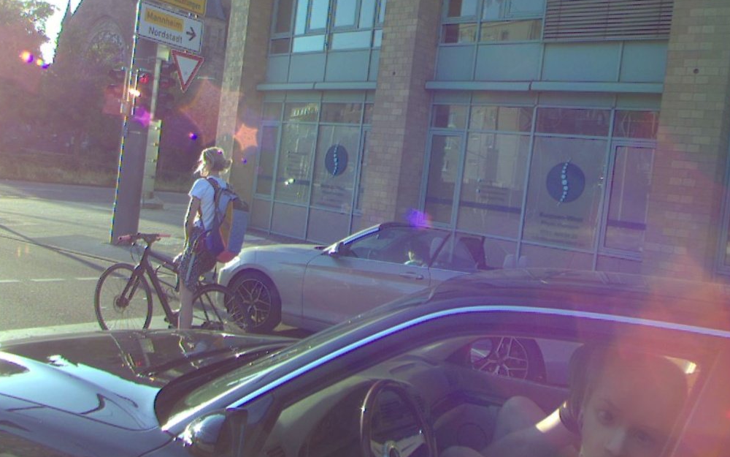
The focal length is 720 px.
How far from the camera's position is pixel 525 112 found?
14.7 meters

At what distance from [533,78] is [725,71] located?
3327 millimetres

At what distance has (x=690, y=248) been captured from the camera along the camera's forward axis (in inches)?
449

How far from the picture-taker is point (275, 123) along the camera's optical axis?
18114 mm

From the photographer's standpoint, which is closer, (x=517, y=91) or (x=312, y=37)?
(x=517, y=91)

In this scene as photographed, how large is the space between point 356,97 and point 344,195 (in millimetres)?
2152

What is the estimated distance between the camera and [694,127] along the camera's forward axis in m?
11.4

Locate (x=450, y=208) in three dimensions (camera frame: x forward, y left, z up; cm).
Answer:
(1466, -169, 38)

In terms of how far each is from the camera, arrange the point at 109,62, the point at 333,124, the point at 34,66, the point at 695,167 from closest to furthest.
the point at 695,167 → the point at 333,124 → the point at 109,62 → the point at 34,66

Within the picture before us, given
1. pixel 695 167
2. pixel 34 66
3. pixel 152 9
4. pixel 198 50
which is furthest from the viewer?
pixel 34 66

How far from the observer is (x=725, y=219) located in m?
11.9

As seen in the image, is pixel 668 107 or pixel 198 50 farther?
pixel 198 50

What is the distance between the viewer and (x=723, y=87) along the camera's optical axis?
36.8ft

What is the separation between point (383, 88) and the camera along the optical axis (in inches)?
581

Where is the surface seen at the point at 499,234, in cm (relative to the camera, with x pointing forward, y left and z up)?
(1403, -253, -10)

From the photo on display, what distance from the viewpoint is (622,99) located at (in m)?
12.7

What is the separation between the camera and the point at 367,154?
52.7ft

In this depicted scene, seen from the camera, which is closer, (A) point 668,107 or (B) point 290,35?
(A) point 668,107

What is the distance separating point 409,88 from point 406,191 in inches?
77.3

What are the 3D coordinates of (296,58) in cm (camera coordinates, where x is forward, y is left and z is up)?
(1771, 173, 406)

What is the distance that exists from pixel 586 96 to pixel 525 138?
50.3 inches

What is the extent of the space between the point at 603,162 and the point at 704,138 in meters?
1.89

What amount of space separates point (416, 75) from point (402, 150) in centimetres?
147
